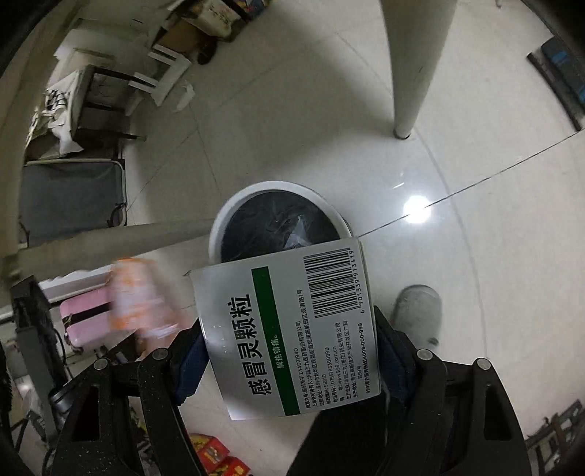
camera-to-point at 411,101 distance - 27.8 cm
camera-to-point at 197,153 distance - 71.9 cm
camera-to-point at 434,200 distance - 46.2 cm
camera-to-point at 151,289 distance - 93.1 cm
camera-to-point at 315,172 distance - 56.9 cm
camera-to-point at 225,253 distance - 41.5 cm
real distance the point at 434,200 to the point at 287,352 - 53.9 cm
